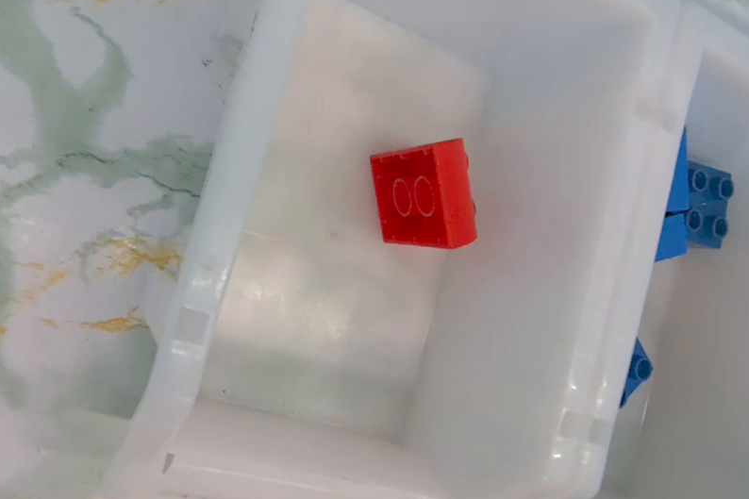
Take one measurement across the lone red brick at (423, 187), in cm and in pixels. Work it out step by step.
Real span ≈ 3.3 cm
Opposite edges: (417, 147), (433, 247)
Span in pixels = √((433 − 417)² + (247 − 147)²) = 101 px
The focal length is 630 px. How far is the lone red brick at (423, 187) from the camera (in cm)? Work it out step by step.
Depth = focal length × real span ÷ span in pixels = 630 × 3.3 ÷ 101 = 20.6 cm
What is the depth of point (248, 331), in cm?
22.7
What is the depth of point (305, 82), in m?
0.23
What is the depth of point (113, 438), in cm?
21.4
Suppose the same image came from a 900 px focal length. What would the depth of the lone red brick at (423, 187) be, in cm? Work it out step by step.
Depth = focal length × real span ÷ span in pixels = 900 × 3.3 ÷ 101 = 29.4 cm
